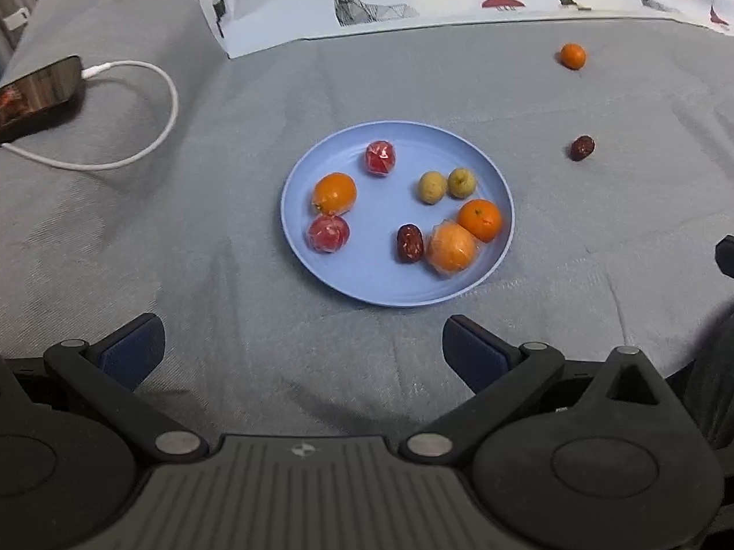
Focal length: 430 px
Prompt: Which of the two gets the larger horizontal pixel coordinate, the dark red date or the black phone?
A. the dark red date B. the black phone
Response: A. the dark red date

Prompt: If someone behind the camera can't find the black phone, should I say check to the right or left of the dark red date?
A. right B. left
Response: B. left

